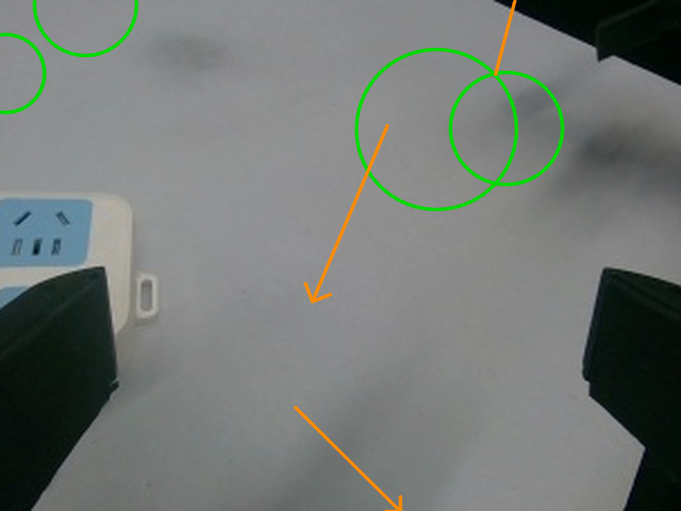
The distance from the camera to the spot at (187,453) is 7 in.
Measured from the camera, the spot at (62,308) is 3 in away.
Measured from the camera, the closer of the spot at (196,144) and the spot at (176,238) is the spot at (176,238).
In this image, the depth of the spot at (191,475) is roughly 6 in.
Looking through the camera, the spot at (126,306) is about 6 in away.
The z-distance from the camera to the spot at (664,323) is 3 in.
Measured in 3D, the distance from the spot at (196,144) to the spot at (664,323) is 10 in.
